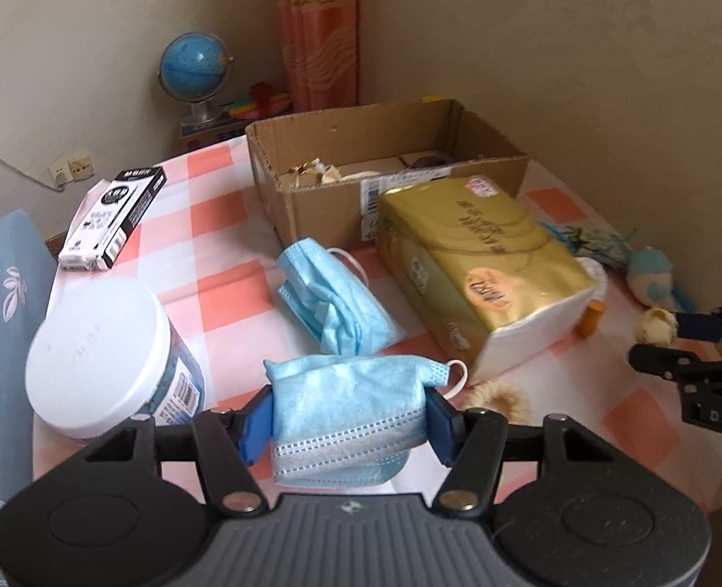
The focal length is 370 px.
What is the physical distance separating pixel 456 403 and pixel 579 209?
0.279m

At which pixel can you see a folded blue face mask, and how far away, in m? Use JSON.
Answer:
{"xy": [349, 414], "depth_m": 0.124}

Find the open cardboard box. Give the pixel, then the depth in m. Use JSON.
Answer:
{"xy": [315, 211], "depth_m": 0.251}

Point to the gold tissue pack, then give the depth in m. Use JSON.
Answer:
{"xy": [483, 266], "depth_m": 0.202}

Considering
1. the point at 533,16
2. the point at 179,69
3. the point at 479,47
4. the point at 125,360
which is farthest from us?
the point at 179,69

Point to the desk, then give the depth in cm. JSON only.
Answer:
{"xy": [226, 206], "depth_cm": 33.8}

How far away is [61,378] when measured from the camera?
139 millimetres

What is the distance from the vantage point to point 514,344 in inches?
7.67

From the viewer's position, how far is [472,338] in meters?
0.191

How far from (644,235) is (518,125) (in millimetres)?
223

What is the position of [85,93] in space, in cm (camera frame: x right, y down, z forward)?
(-85.9, -64.5, 78.3)

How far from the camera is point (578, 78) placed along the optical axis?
310 mm

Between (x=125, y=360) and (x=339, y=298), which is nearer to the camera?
(x=125, y=360)

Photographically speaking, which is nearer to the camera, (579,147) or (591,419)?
(591,419)

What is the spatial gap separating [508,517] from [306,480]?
8.7 cm

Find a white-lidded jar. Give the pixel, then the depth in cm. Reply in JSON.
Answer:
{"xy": [100, 355], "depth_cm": 15.0}

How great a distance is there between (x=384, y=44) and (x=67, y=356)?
0.777m

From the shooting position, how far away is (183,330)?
245 millimetres

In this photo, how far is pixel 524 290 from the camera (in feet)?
0.625

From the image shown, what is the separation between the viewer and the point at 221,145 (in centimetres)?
42.3

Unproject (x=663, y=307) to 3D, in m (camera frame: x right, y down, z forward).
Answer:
(0.287, 0.010, 0.260)

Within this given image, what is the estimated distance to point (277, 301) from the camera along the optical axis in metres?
0.261
